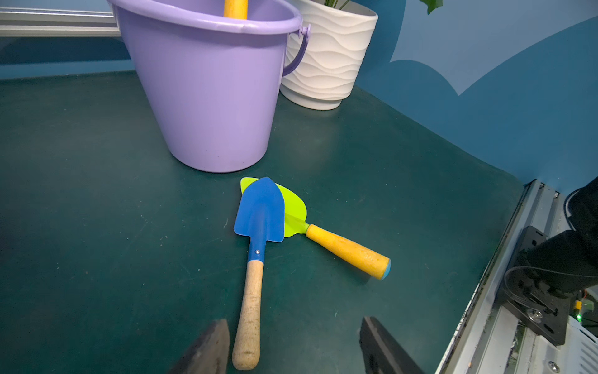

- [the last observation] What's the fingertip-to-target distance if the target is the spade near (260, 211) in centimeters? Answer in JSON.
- {"value_cm": 16.3}
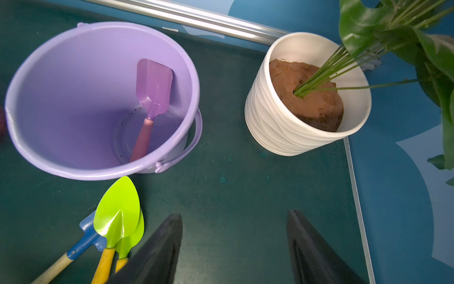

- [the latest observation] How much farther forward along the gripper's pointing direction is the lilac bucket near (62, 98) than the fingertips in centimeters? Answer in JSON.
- {"value_cm": 16.3}
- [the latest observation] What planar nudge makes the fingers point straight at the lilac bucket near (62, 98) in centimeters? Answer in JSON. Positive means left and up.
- {"left_cm": 24.6, "up_cm": 2.8}
